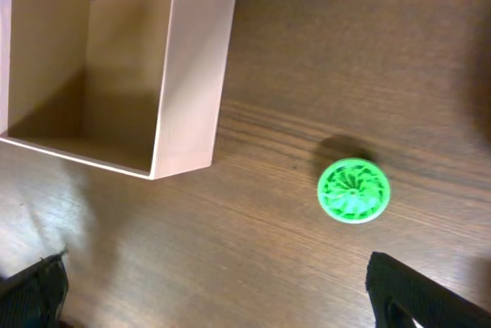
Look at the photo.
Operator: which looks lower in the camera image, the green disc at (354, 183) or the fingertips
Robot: The fingertips
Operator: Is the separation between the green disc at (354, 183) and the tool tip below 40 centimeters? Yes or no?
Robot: Yes
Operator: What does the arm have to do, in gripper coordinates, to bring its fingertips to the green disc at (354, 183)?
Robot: Right: 11.3 centimeters; down: 3.9 centimeters; forward: 13.2 centimeters
